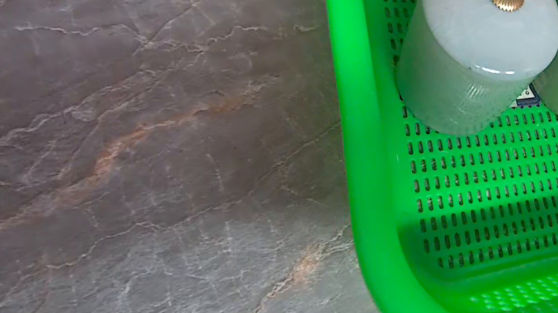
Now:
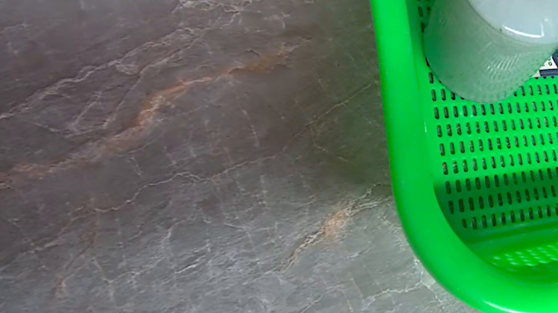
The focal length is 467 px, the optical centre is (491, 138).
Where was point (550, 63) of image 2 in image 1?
[527, 92]
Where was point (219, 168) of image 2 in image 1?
[181, 216]
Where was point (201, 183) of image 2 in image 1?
[162, 233]
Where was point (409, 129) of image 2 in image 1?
[371, 179]
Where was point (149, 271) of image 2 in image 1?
out of view
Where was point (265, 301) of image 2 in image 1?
out of view
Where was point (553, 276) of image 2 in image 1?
out of view
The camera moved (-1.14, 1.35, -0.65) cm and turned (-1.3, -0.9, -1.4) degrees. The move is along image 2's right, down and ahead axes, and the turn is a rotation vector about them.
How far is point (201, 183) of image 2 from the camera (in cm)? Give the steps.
In image 1: (162, 233)
Lens distortion: small, but non-square pixels can throw off triangulation
Depth by eye ≈ 25.1 cm
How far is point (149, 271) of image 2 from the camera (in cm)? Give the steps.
In image 1: out of view, so can't triangulate
Depth by eye ≈ 23.1 cm
